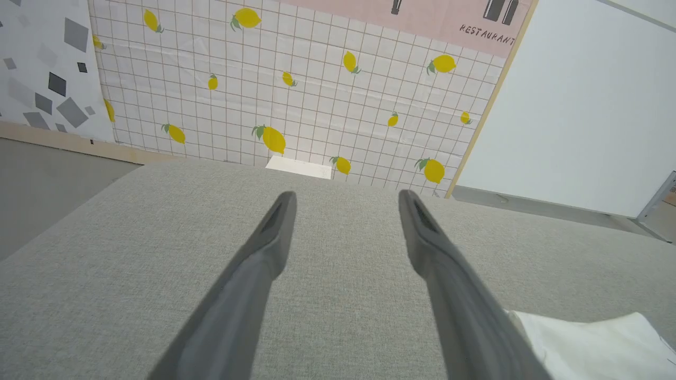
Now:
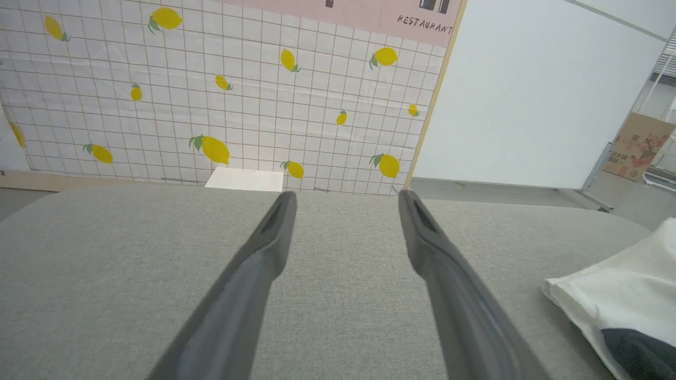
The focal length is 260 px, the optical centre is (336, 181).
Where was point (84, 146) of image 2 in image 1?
[163, 126]
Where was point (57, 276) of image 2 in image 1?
[178, 223]
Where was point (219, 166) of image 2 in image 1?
[275, 155]
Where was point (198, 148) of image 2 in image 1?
[259, 136]
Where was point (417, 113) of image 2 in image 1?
[469, 121]
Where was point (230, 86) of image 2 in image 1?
[295, 83]
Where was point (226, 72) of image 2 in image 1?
[293, 69]
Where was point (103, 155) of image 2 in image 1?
[177, 135]
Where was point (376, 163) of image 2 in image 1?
[421, 167]
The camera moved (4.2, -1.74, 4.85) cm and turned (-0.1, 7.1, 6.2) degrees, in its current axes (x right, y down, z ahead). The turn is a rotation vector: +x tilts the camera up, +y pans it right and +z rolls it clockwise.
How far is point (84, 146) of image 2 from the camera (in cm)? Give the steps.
Same point in image 1: (163, 126)
Lens distortion: too large to triangulate
Depth ≈ 77.8 cm
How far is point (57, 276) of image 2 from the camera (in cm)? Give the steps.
Same point in image 1: (178, 223)
Lens distortion: too large to triangulate
Depth ≈ 21.7 cm
